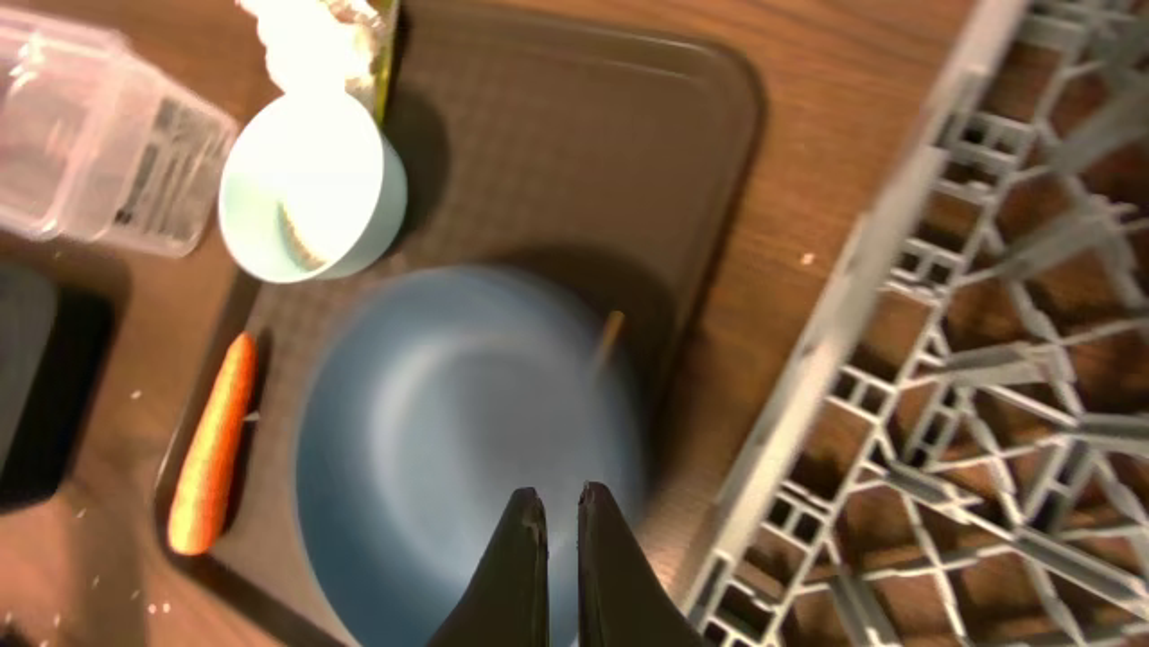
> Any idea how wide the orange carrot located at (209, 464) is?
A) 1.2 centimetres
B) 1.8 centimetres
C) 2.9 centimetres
C)
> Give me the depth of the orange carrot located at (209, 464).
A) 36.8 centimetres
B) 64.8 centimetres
A)
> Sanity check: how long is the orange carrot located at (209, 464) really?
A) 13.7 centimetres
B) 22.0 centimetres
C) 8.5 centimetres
A)
